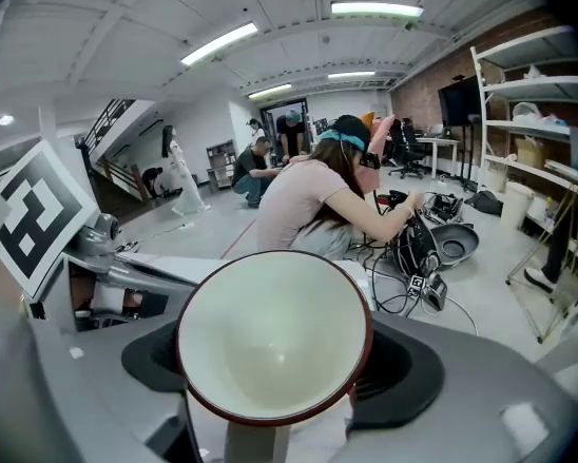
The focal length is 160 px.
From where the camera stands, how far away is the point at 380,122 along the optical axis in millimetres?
1016

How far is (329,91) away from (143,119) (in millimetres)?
5874

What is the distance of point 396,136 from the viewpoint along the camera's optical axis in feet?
8.536

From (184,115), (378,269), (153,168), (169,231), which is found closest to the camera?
(378,269)

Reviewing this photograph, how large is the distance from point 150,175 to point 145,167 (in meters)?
0.613

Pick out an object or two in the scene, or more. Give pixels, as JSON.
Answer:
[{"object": "cup", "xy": [274, 335]}]

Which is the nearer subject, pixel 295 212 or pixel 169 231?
pixel 295 212

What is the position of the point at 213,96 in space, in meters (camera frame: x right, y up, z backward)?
(-1.862, 3.518, -3.114)

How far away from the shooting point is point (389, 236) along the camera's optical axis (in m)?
0.463

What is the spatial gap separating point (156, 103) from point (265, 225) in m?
4.563

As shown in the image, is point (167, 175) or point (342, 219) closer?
point (342, 219)

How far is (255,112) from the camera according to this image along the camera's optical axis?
15.880ft

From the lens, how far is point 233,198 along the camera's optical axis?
2939mm

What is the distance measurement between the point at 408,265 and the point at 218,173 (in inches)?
176.47

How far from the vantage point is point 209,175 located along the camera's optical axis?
388.1 centimetres

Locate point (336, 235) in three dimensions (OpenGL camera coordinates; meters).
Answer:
(0.178, -0.016, -0.583)

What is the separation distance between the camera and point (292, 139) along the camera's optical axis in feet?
7.539

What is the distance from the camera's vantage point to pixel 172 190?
4.440 metres
